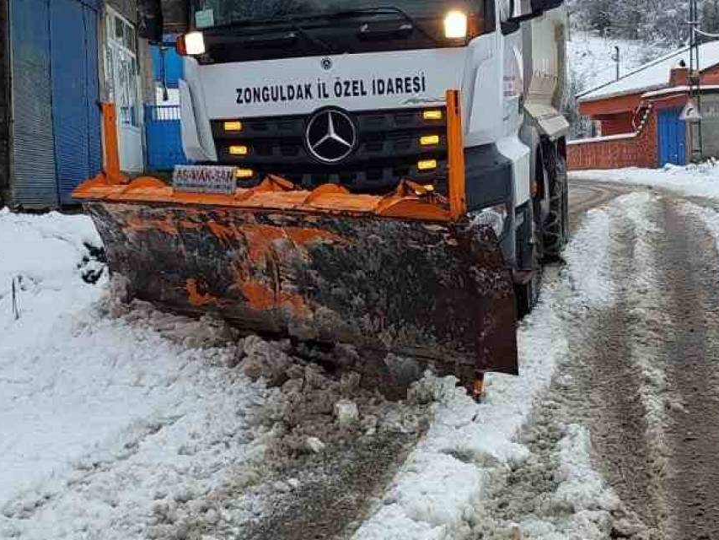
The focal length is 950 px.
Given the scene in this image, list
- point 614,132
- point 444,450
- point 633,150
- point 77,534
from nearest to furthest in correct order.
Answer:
point 77,534
point 444,450
point 633,150
point 614,132

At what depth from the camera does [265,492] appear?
400cm

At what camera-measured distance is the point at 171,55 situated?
21.5 m

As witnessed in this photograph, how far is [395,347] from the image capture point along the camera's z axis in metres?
5.05

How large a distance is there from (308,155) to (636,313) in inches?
108

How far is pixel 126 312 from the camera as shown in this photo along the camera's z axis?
20.5 feet

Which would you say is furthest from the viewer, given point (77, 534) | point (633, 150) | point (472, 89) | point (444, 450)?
point (633, 150)

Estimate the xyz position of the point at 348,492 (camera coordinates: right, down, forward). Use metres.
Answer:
(-0.05, 0.93, 3.99)

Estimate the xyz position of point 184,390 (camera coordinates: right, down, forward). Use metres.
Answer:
(-0.94, 0.64, 5.10)

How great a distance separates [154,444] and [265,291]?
1334mm

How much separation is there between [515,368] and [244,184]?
232 centimetres

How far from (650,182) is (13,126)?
18.0m

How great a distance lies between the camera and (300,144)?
5.87m

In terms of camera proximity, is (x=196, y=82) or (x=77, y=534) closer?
(x=77, y=534)

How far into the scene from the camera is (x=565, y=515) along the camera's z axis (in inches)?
144

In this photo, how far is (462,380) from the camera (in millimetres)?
4913

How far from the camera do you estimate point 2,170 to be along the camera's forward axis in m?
10.0

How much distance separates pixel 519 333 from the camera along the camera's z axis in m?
6.36

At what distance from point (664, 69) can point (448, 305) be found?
39.6 metres

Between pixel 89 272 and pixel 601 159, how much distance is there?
115 feet

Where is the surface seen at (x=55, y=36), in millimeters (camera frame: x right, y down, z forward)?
(-3829, -2933, 11985)

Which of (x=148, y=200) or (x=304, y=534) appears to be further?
(x=148, y=200)

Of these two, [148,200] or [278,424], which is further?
[148,200]
